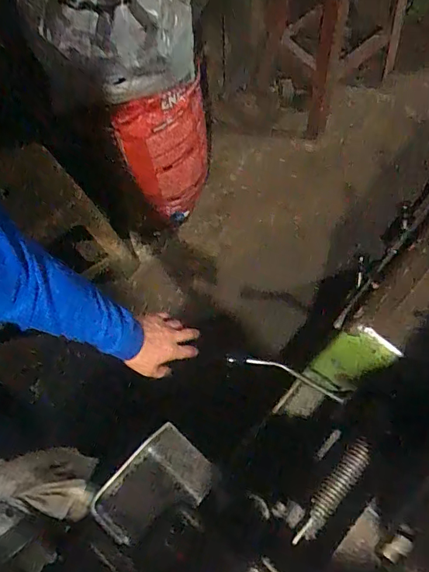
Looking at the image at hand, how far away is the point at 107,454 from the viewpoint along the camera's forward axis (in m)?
0.957

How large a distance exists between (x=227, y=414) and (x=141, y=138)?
737 mm

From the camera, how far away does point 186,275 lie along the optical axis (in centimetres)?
165.5

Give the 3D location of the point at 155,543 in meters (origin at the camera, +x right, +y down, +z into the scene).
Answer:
(-0.070, 0.305, 0.538)

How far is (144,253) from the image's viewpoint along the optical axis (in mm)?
1633

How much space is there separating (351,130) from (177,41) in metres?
0.741

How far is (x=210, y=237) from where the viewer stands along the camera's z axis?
1655 mm

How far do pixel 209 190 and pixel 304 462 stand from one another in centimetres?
104.1

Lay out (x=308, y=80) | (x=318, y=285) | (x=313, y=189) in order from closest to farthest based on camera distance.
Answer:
(x=308, y=80) < (x=318, y=285) < (x=313, y=189)

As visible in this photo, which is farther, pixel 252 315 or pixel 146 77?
pixel 252 315

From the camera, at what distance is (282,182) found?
1.781 metres

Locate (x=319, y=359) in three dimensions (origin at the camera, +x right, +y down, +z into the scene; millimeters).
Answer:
(215, 151, 930)

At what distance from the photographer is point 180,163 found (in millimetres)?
1379

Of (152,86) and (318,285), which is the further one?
(318,285)

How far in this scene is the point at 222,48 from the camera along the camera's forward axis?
150.2 cm

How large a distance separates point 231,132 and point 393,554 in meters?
1.642

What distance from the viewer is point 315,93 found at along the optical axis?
1.466m

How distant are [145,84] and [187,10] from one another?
18.6 centimetres

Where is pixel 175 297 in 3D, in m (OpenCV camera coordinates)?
(-0.136, 0.041, 1.571)

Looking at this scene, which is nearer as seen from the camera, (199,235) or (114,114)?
(114,114)

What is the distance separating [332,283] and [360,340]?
863 mm

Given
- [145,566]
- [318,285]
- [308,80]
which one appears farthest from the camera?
[318,285]

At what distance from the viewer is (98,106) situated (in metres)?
1.108
